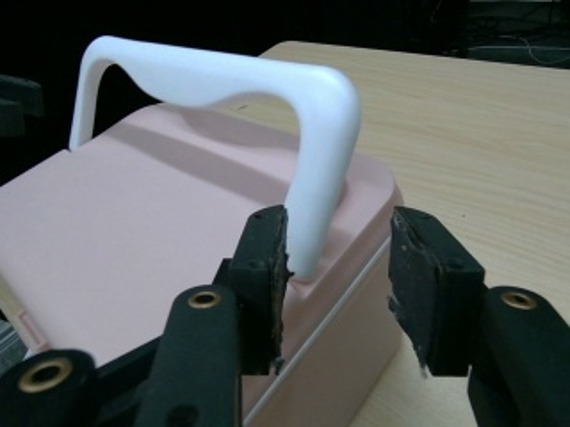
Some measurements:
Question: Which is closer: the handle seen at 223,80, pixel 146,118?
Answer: the handle seen at 223,80

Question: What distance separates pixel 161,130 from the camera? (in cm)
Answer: 24.6 centimetres

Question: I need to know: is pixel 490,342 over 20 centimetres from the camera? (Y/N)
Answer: N

